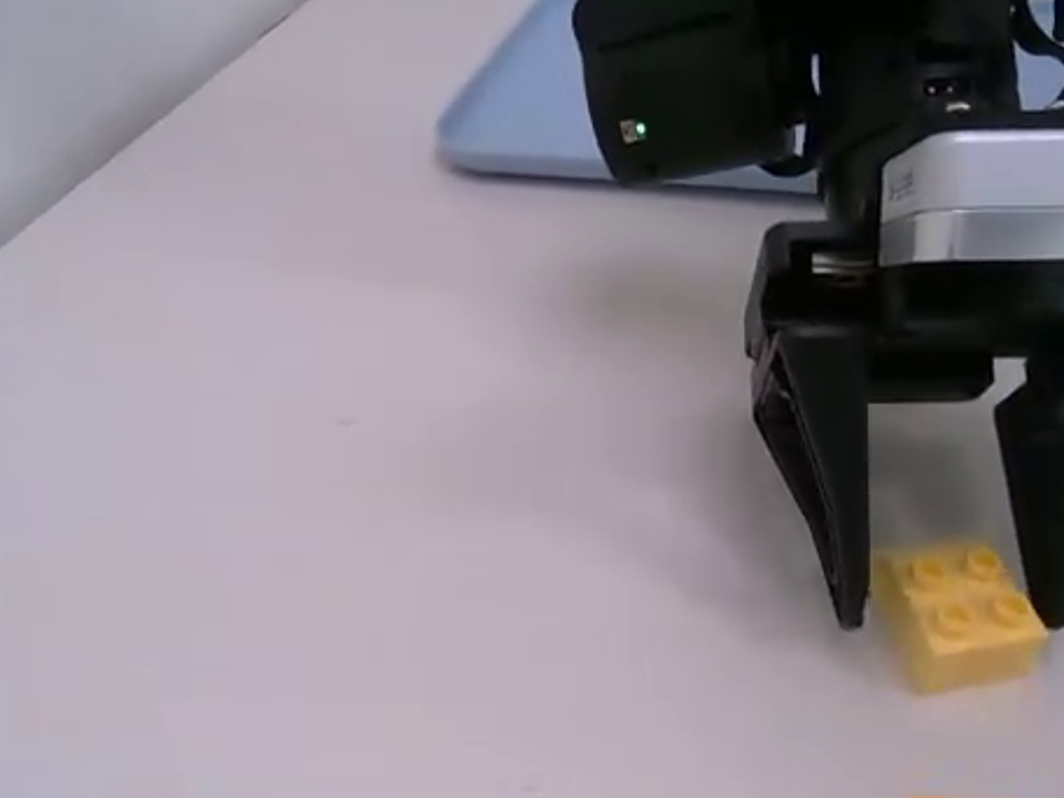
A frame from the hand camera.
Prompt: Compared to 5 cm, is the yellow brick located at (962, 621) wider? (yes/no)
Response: no

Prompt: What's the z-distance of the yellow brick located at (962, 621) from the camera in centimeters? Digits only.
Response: 23.7

